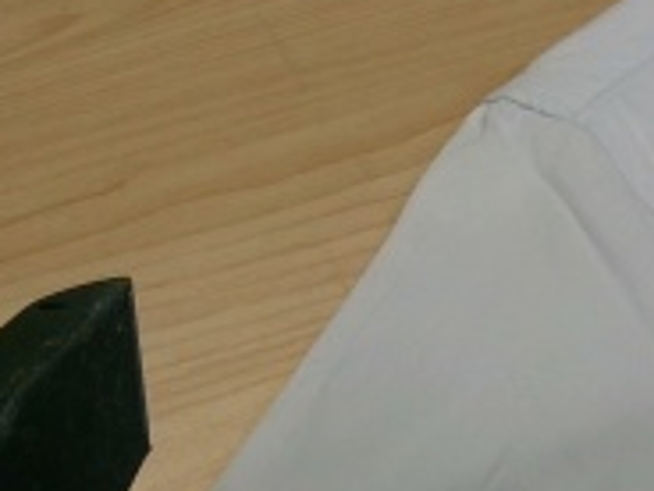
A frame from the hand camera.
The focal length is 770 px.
Operator: At what distance from the camera does the spot at pixel 15,65 appear in cm? Tell me briefly.
Robot: That's 28.5 centimetres.
Operator: What's the distance from my viewpoint to the spot at pixel 577,72 in cm? Tell me briefly.
Robot: About 25.6 centimetres.
Operator: How far is the spot at pixel 15,65 from the spot at pixel 115,403 in cm? Tell me briefly.
Robot: 22.1 centimetres
Operator: From this vantage point, how far off is the spot at pixel 527,48 in cm? Tell me briefly.
Robot: Around 27.4 centimetres.
Operator: Which is closest to the camera between the spot at pixel 282,211 and the spot at pixel 115,403? Tell me briefly.
Robot: I'd say the spot at pixel 115,403.
Operator: How far back from the lens is the spot at pixel 364,393 in cm? Tell me briefly.
Robot: Around 18.9 centimetres.
Operator: Please compute the straight-line distance between the spot at pixel 364,393 and the spot at pixel 577,72. Use cm. Tell me briefly.
Robot: Straight line: 13.7 centimetres.
